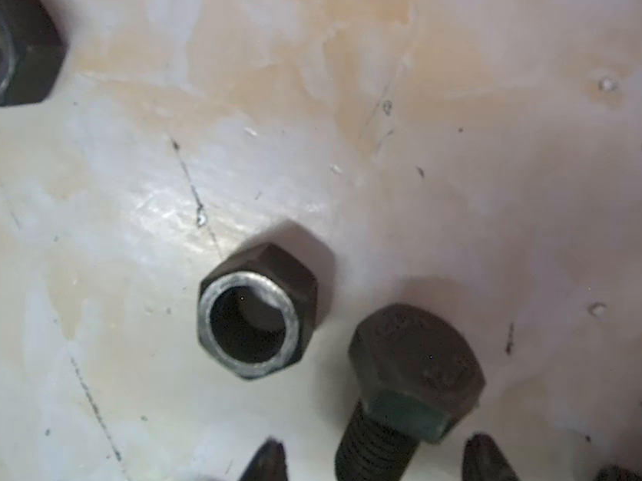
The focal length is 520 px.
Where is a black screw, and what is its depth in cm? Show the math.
Position in the image: (416, 364)
Endpoints: (336, 450), (452, 328)
Span in pixels = sqrt((452 - 336)^2 + (450 - 328)^2) = 168 px
True span: about 3.2 cm
Depth = focal length * true span / span in pixels = 520 * 3.2 / 168 = 9.9 cm
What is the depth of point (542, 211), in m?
0.096
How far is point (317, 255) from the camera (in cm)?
10.4
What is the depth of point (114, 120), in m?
0.105
